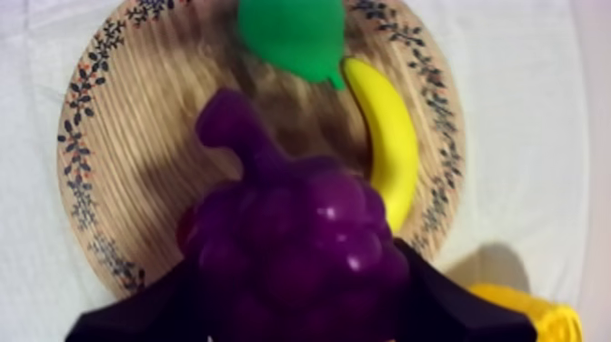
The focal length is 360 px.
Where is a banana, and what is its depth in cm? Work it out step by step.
Location: (391, 145)
Endpoints: (370, 65), (407, 215)
Span in pixels = √((407 - 370)² + (215 - 65)²) = 154 px
Physical span ≈ 10.6 cm
Distance = focal length × physical span / span in pixels = 360 × 10.6 / 154 = 24.8 cm
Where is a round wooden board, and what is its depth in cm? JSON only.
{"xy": [109, 164], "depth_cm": 20.9}
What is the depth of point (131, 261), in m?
0.219
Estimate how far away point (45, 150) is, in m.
0.199
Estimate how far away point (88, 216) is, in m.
0.206
